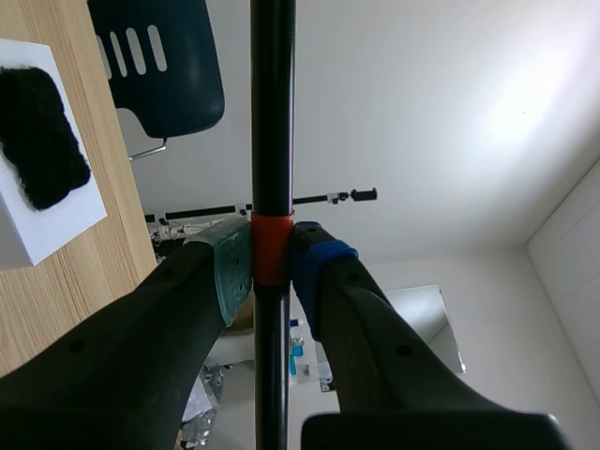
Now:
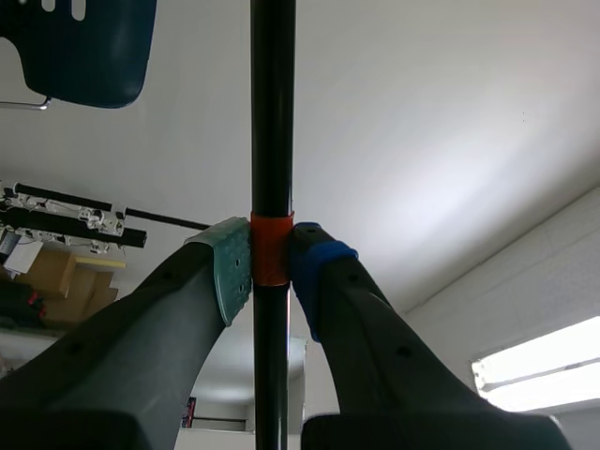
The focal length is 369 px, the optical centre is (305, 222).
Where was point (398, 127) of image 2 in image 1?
[458, 40]
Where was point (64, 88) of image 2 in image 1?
[171, 126]
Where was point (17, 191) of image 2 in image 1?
[167, 219]
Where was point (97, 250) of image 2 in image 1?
hidden
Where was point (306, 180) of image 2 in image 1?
[385, 129]
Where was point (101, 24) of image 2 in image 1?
[178, 66]
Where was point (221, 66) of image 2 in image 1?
hidden
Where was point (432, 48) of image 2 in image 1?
out of view
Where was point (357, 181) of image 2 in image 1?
[435, 110]
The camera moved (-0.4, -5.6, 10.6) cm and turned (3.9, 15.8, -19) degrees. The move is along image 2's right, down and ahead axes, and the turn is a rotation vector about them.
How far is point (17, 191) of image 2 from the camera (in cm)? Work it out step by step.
In image 1: (167, 219)
Lens distortion: too large to triangulate
Estimated depth ≈ 88.8 cm
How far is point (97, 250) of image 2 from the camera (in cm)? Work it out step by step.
In image 1: hidden, so can't triangulate
Estimated depth ≈ 178.5 cm
